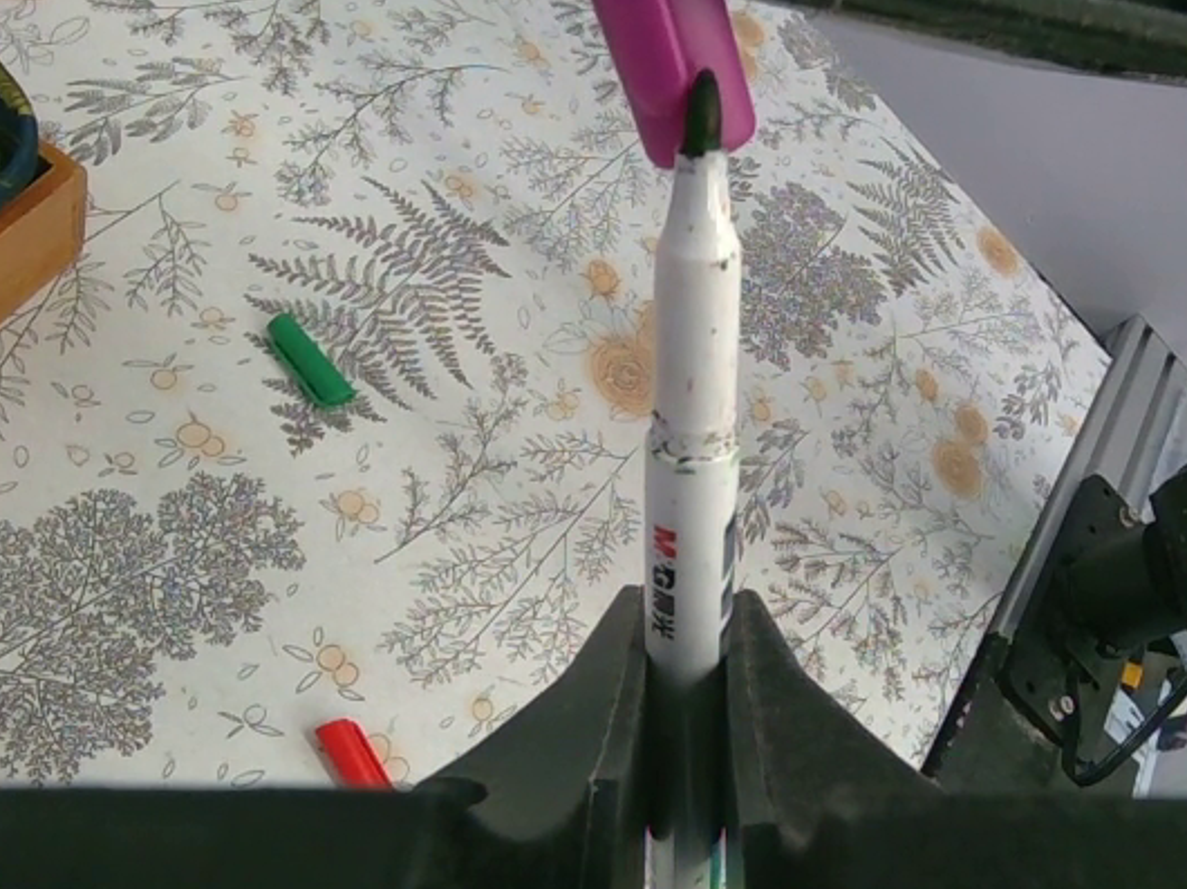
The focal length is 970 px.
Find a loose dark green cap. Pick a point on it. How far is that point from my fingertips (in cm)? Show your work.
Where the fingertips would meet: pixel (688, 605), depth ≈ 14.9 cm
Loose dark green cap: pixel (298, 359), depth ≈ 37.5 cm
Forward = object depth - fingertip depth = 37.5 - 14.9 = 22.6 cm
Right of the fingertips ≈ -15.6 cm
Down from the fingertips ≈ -6.6 cm
Distance = sqrt(forward^2 + right^2 + down^2) = sqrt(22.6^2 + (-15.6)^2 + (-6.6)^2) = 28.2 cm
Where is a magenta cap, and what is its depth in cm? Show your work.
Pixel: (643, 41)
Opposite edges: (612, 56), (727, 7)
Apparent size = sqrt((727 - 612)^2 + (56 - 7)^2) = 125 px
Physical size ≈ 1.1 cm
Distance from the camera = focal length * physical size / apparent size = 970 * 1.1 / 125 = 8.5 cm
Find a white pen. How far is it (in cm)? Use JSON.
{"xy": [693, 451], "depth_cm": 9.6}
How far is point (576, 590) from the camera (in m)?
0.409
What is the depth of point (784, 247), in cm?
58.0
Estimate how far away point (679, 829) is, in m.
0.111
